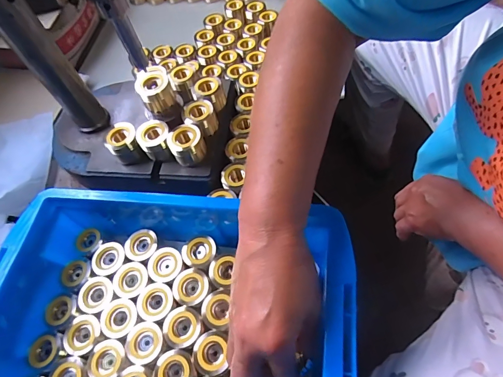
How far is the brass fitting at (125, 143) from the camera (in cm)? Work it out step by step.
Edges: (116, 123), (133, 164)
Real size ~ 5.6 cm
Size in the image = sqrt((133 - 116)**2 + (164 - 123)**2) = 44 px
Focal length ~ 340 px
Distance from the camera = focal length * real size / size in the image = 340 * 5.6 / 44 = 43.3 cm
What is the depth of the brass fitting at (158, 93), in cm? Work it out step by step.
Edges: (146, 68), (166, 114)
Real size ~ 6.2 cm
Size in the image = sqrt((166 - 146)**2 + (114 - 68)**2) = 50 px
Distance from the camera = focal length * real size / size in the image = 340 * 6.2 / 50 = 42.2 cm
